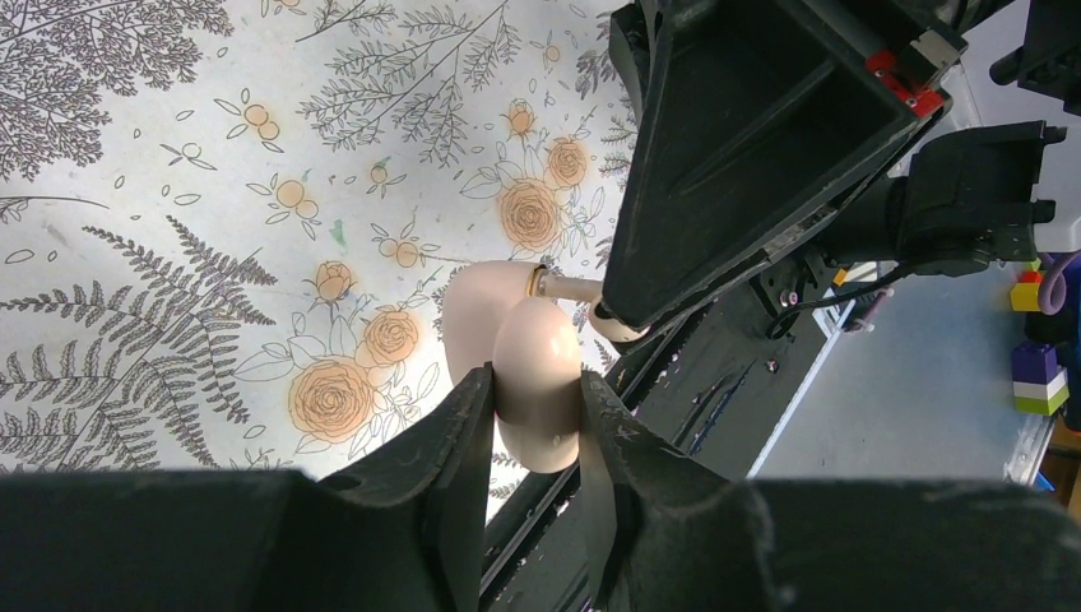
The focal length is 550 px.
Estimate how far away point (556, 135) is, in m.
0.327
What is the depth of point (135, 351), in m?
0.224
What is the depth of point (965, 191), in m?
0.337
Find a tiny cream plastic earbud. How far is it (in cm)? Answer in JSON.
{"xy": [538, 351], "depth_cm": 13.1}
